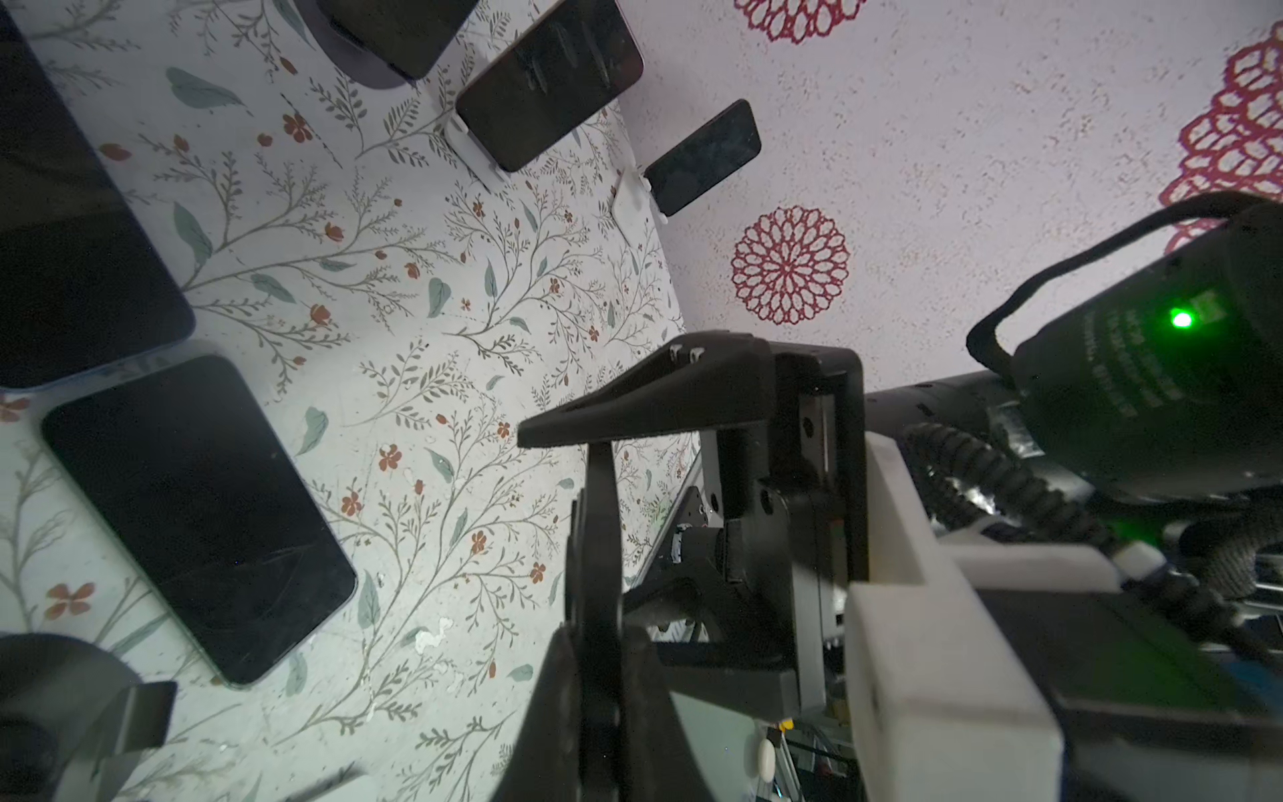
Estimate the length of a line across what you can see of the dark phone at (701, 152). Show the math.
Real size ~ 6.7 cm
Opposite edges: (689, 136), (722, 180)
Size in the image = sqrt((722 - 689)**2 + (180 - 136)**2) = 55 px
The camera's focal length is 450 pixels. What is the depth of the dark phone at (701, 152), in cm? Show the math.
Depth = focal length * real size / size in the image = 450 * 6.7 / 55 = 54.8 cm
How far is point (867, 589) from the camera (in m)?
0.084
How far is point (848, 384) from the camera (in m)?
0.128
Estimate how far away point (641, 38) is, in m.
0.659
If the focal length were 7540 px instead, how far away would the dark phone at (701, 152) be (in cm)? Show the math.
Depth = focal length * real size / size in the image = 7540 * 6.7 / 55 = 918.5 cm
